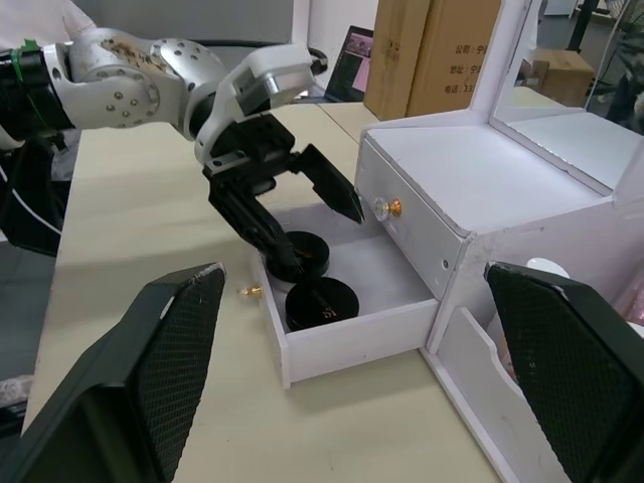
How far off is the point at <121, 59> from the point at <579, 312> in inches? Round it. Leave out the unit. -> 12
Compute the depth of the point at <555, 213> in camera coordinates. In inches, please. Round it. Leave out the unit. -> 9
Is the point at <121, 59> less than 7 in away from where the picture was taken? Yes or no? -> No.
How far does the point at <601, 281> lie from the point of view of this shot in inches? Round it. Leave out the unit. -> 12
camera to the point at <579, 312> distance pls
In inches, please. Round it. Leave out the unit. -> 3
